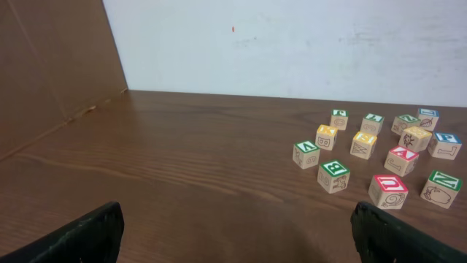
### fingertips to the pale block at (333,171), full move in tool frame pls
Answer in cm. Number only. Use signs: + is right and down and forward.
[13.2, 11.5, 19.2]

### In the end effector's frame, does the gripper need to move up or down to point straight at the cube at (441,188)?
down

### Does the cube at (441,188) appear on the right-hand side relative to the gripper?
yes

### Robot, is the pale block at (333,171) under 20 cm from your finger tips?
no

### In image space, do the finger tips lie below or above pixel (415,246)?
above

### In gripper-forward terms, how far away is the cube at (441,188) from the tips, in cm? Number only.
15.6

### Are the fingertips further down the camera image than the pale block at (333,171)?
yes

